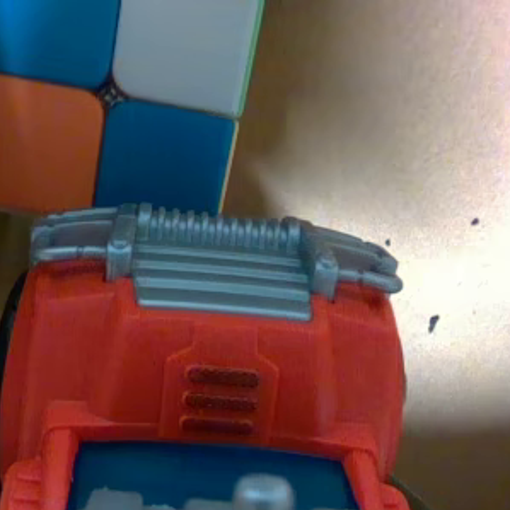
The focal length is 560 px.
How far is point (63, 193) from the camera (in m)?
0.107
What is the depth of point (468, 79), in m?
0.150
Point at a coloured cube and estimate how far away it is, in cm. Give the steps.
Location: (186, 40)
Endpoints: (118, 35), (251, 59)
Size in pixels = √((251 - 118)² + (59 - 35)²) = 135 px
Physical size ≈ 2.4 cm
Distance from the camera = focal length · physical size / size in pixels = 560 · 2.4 / 135 = 10.0 cm
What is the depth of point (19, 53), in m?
0.100
